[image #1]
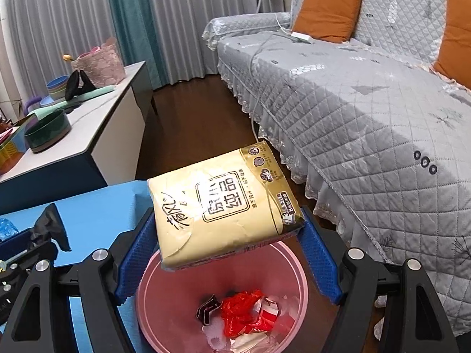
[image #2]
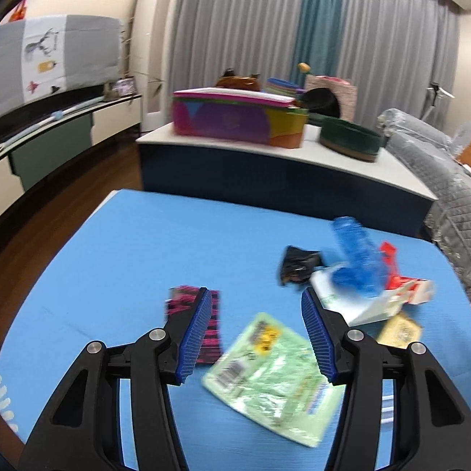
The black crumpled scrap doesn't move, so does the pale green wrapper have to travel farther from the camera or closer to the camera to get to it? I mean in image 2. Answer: farther
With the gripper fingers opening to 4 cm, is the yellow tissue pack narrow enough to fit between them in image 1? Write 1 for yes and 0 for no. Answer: 0
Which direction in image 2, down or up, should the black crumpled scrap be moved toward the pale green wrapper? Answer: down
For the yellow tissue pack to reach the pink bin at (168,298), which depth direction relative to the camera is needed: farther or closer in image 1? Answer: farther
